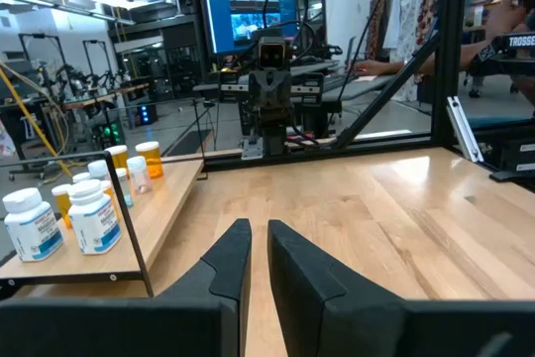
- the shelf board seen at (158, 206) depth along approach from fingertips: 14.4 in.
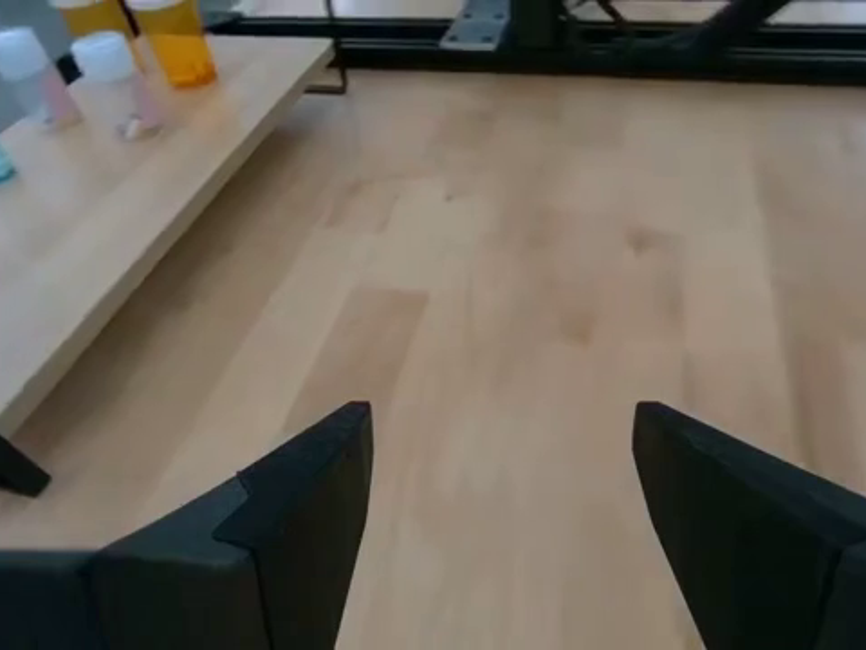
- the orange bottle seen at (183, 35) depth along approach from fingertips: 14.7 in.
